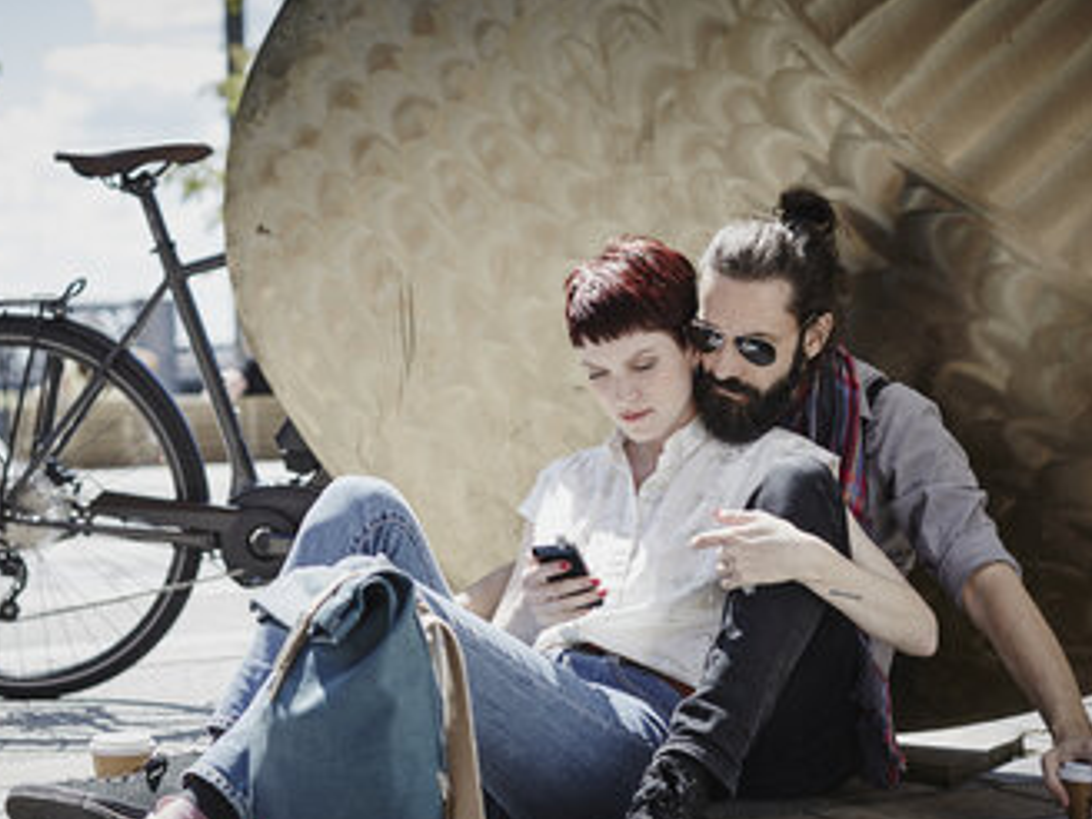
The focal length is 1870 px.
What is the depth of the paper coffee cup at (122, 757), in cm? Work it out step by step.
Edges: (87, 749), (156, 749)
True span ≈ 11.8 cm
Span in the image = 156 − 87 = 69 px
Depth = focal length × true span / span in the image = 1870 × 11.8 / 69 = 319.8 cm
